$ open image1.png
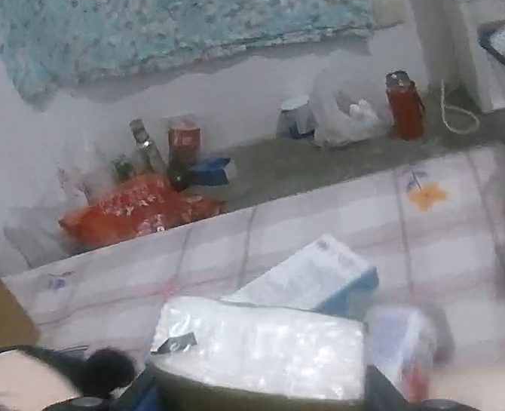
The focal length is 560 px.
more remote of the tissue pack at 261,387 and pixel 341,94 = pixel 341,94
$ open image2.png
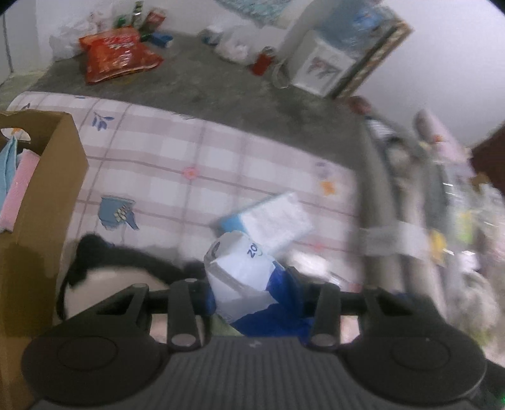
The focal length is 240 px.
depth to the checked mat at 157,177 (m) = 0.32
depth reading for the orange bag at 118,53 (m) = 0.79
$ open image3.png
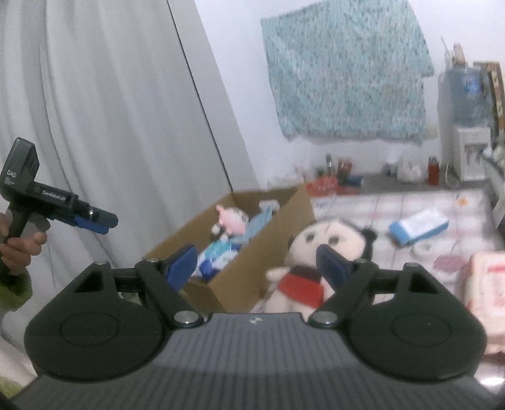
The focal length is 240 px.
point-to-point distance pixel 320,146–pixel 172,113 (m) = 1.22
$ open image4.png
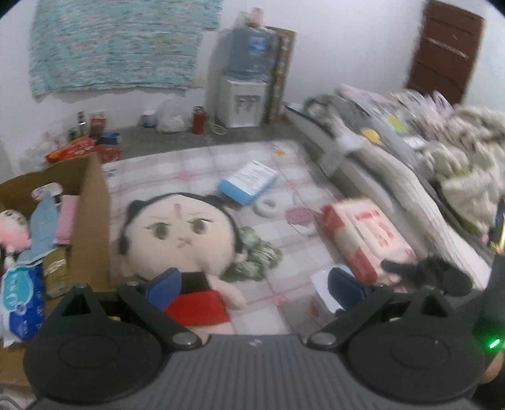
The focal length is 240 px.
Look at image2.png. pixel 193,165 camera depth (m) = 0.35
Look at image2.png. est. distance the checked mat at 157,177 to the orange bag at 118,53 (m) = 0.93
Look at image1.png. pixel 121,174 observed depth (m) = 1.89
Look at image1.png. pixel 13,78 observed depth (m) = 1.81
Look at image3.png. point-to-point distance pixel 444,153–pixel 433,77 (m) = 0.56
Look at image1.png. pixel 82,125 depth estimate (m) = 1.84
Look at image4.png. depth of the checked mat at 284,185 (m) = 0.51
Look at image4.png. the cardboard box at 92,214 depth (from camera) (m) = 0.29
